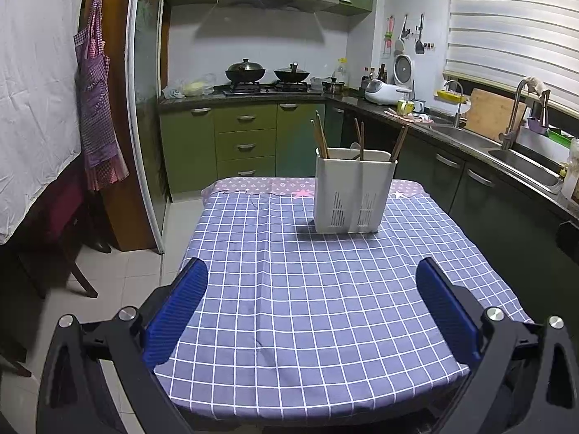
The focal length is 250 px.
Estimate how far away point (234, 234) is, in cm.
47.7
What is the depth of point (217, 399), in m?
0.198
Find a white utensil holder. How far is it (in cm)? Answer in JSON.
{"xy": [354, 190], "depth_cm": 45.5}
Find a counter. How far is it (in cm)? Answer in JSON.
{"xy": [314, 324], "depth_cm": 31.3}
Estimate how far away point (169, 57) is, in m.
1.708
